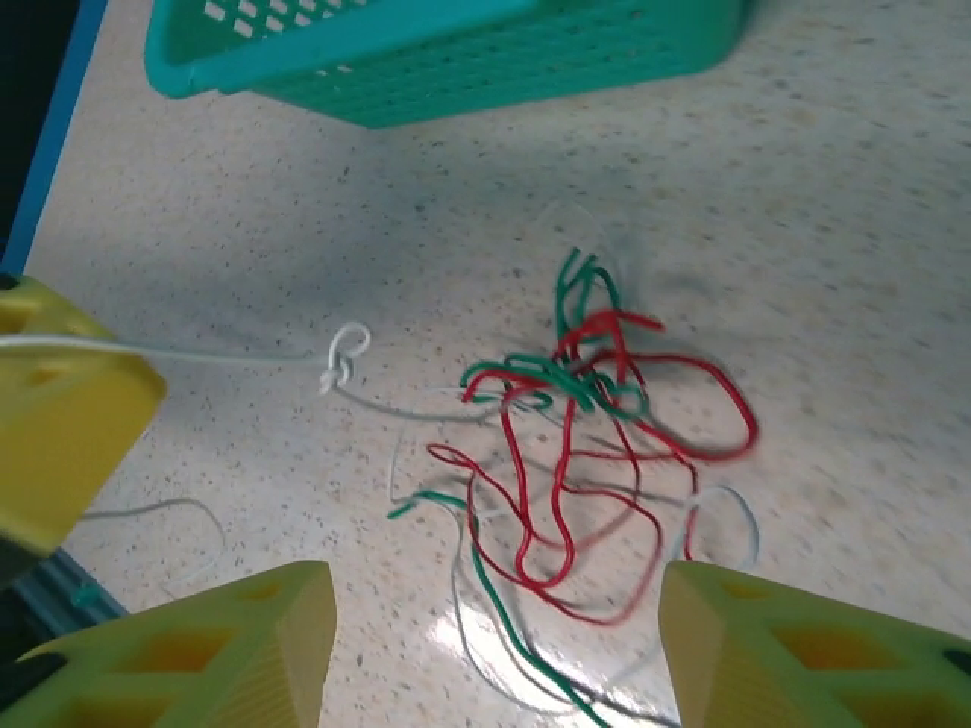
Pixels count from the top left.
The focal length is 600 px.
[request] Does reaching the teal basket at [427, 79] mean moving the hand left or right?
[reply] left
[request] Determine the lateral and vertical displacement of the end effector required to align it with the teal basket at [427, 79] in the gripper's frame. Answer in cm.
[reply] 2.7 centimeters to the left, 7.2 centimeters up
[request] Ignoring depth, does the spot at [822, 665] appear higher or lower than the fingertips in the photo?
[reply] lower
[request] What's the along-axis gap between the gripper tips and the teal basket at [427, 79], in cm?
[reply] around 20.4 centimeters
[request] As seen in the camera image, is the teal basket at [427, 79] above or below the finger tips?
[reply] above
